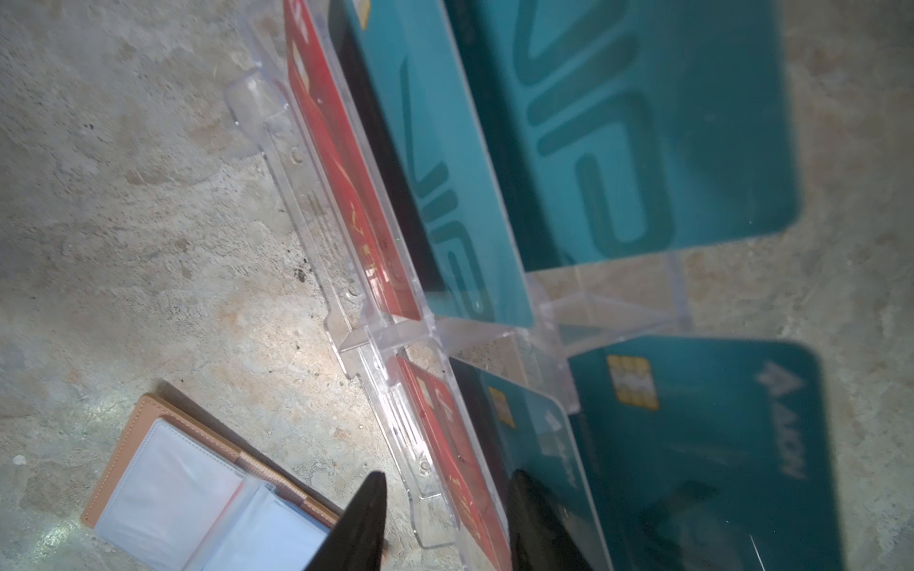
If the red credit card @ 315,92 and the teal card @ 700,423 were slid sideways until both sat on one line of sight from the camera, which would block the view of the other, the teal card @ 700,423 or the red credit card @ 315,92?
1: the teal card
2: the red credit card
1
Looking from the camera, where would a wedge on the teal card @ 700,423 stop it from drifting sideways into the red credit card @ 315,92, right or left?
1: right
2: left
2
Loading items starting from the right side of the image, is the red credit card @ 315,92 loaded before or after the teal card @ 700,423?
1: before
2: after
2
If two balls were rolled at equal speed straight from the camera, one to the red credit card @ 315,92 and one to the teal card @ 700,423, which object would be hit first, the red credit card @ 315,92 or the teal card @ 700,423?
1: the red credit card
2: the teal card
2
